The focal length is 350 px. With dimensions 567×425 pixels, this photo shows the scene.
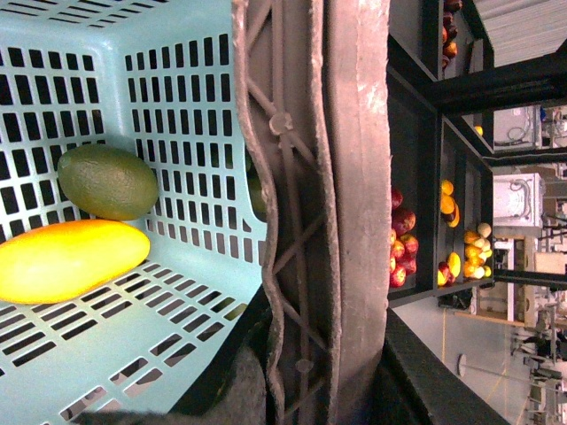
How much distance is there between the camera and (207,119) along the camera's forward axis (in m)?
0.282

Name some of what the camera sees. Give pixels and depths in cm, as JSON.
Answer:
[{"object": "dark green avocado", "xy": [108, 182], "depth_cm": 27.1}, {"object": "yellow mango", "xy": [66, 258], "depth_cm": 25.1}]

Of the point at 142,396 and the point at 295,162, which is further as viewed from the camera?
the point at 142,396

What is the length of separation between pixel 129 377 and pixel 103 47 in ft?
0.869

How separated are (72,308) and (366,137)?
0.293 m

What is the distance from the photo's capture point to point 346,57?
6.7 cm

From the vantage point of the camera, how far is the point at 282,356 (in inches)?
2.62

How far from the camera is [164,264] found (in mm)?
341

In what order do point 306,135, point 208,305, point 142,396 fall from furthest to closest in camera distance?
point 208,305, point 142,396, point 306,135

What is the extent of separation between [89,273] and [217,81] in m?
0.173

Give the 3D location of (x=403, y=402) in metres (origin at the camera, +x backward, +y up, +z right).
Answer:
(-0.063, -0.033, 0.022)

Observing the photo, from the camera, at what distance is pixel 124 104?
0.317 m

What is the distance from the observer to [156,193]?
12.39 inches

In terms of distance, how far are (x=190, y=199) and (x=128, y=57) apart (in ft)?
0.434

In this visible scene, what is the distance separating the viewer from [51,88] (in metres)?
0.276

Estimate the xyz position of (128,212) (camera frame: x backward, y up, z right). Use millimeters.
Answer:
(-293, 3, -129)

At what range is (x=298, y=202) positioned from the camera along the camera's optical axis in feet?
0.232

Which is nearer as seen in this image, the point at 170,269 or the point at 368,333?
the point at 368,333
